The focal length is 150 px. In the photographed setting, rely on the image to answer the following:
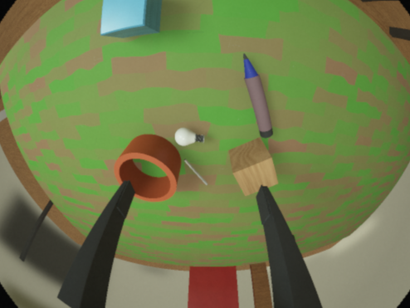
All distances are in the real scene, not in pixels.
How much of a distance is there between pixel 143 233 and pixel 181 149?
0.346 metres

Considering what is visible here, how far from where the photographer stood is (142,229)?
1.257 feet

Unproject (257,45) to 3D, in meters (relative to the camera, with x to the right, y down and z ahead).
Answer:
(0.060, -0.125, 0.136)

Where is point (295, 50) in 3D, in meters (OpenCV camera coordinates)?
(0.111, -0.127, 0.134)

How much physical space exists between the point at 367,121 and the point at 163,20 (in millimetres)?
389

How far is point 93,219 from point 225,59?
22.55 inches

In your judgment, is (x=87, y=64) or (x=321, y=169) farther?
(x=321, y=169)

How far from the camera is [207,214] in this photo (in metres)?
0.318

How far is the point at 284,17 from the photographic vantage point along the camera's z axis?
0.360 feet

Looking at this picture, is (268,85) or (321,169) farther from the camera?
(321,169)

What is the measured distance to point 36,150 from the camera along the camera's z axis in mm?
229

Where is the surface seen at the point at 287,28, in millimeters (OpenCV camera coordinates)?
(98, -150, 118)

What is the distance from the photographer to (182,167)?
0.788ft

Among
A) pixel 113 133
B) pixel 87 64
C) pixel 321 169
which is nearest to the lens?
pixel 87 64

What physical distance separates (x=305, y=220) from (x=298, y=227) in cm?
4.5

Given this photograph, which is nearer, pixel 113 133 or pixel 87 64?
pixel 87 64

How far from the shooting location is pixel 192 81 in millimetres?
165

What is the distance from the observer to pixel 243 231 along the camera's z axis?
370 mm

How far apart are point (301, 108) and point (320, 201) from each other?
0.285m

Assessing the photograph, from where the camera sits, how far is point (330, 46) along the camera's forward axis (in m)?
0.119

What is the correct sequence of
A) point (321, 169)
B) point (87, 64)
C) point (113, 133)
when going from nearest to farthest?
point (87, 64)
point (113, 133)
point (321, 169)

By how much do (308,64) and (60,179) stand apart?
579 millimetres

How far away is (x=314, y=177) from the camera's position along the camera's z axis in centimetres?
25.4
